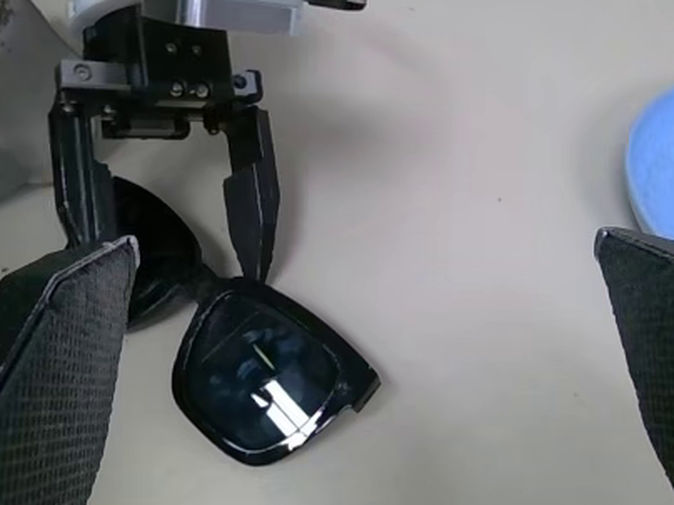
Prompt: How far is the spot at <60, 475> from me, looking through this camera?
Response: Around 7.2 centimetres

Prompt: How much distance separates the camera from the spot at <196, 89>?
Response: Around 23.4 centimetres

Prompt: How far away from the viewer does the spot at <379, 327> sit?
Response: Around 25.3 centimetres

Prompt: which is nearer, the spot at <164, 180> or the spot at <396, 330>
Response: The spot at <396, 330>

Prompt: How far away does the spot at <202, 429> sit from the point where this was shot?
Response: Around 22.0 centimetres

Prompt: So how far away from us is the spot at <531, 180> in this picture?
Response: Around 30.6 centimetres

